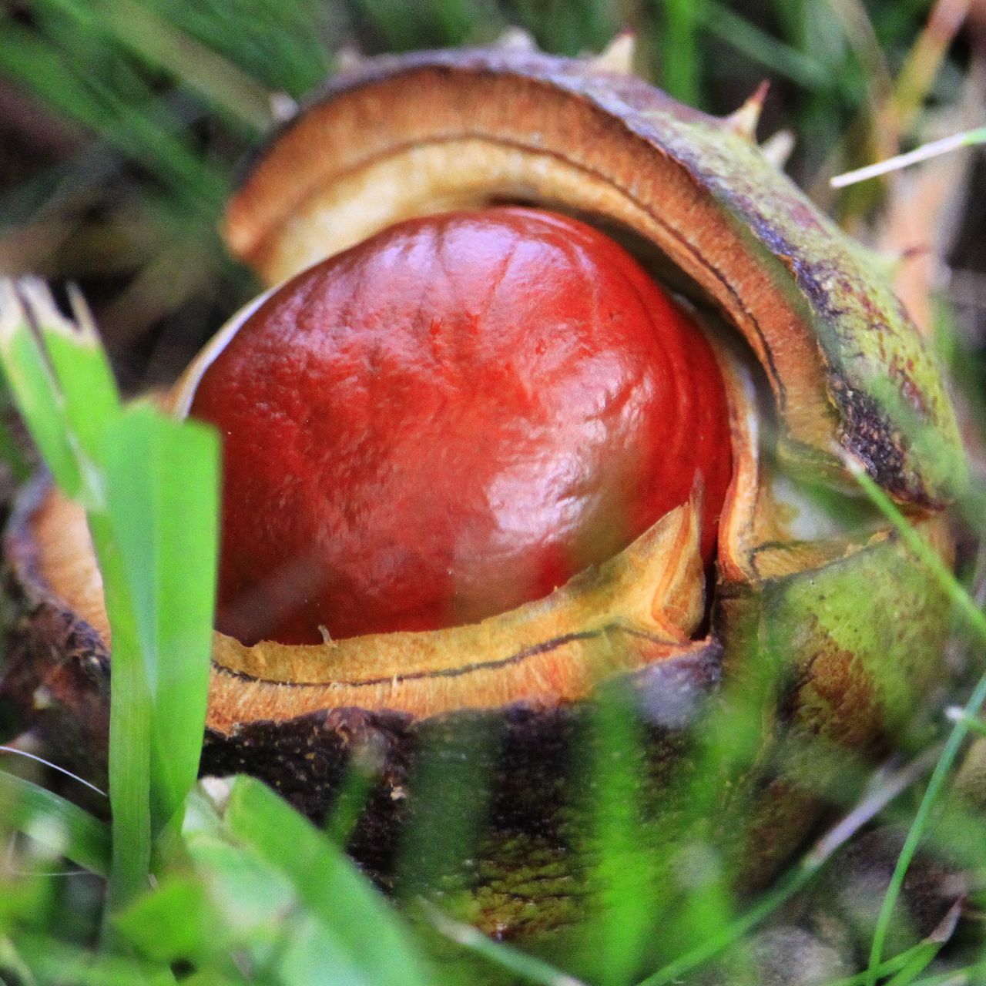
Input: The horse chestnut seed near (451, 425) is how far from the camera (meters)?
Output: 0.101 meters
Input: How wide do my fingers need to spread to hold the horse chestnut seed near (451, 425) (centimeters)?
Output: 3.0 centimeters
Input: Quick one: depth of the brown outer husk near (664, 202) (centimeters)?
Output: 11.1 centimeters
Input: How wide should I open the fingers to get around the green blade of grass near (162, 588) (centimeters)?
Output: 0.5 centimeters
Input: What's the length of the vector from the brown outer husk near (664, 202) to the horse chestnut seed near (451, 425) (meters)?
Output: 0.022 meters
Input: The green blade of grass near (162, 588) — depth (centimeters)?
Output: 8.7 centimeters
